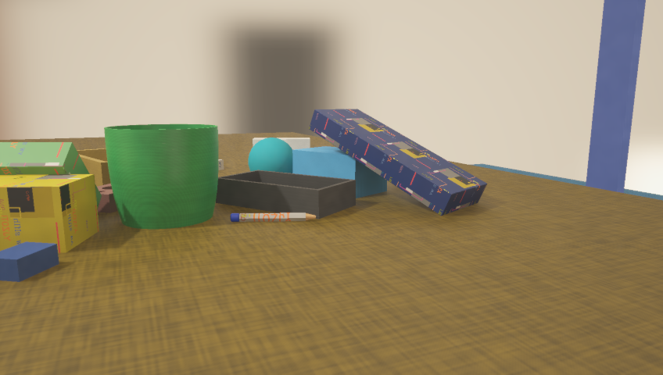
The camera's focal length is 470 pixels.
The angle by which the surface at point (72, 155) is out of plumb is 0°.
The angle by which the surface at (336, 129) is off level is 89°.
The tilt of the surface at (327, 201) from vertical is 0°.
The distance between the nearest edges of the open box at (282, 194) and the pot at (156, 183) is 3 cm.
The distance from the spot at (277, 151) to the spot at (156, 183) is 24 cm.
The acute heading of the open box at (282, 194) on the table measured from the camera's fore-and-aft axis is 58°.
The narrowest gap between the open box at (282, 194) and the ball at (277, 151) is 3 cm.
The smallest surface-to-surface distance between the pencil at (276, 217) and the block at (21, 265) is 16 cm.
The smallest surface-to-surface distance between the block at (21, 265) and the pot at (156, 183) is 9 cm.
